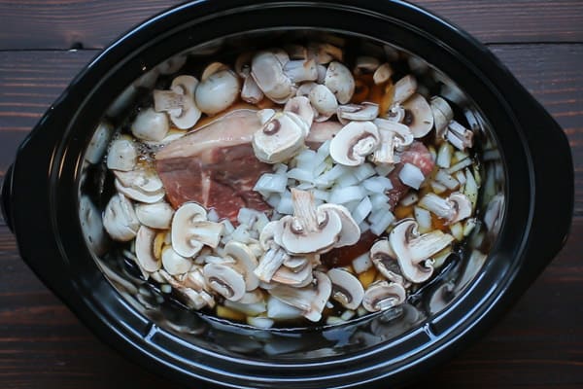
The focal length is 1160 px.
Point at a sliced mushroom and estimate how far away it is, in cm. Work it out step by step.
Location: (309, 226)
Edge pixels: (291, 189), (324, 251)
Size in pixels = √((324 − 291)² + (251 − 189)²) = 70 px
True size ≈ 4.5 cm
Distance = focal length × true size / size in pixels = 1160 × 4.5 / 70 = 74.6 cm
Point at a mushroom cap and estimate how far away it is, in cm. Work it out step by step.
Location: (416, 249)
Edge pixels: (407, 219), (425, 280)
Size in pixels = √((425 − 407)² + (280 − 219)²) = 64 px
True size ≈ 4.2 cm
Distance = focal length × true size / size in pixels = 1160 × 4.2 / 64 = 76.1 cm
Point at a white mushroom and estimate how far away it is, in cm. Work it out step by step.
Location: (306, 296)
Edge pixels: (271, 295), (329, 295)
Size in pixels = 329 − 271 = 58 px
True size ≈ 3.8 cm
Distance = focal length × true size / size in pixels = 1160 × 3.8 / 58 = 76.0 cm
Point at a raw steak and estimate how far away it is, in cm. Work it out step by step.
Location: (215, 165)
Edge pixels: (166, 191), (260, 124)
Size in pixels = √((260 − 166)² + (191 − 124)²) = 115 px
True size ≈ 7.7 cm
Distance = focal length × true size / size in pixels = 1160 × 7.7 / 115 = 77.7 cm
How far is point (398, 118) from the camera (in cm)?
76.1
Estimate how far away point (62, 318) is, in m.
0.82
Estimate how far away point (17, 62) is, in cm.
81.5
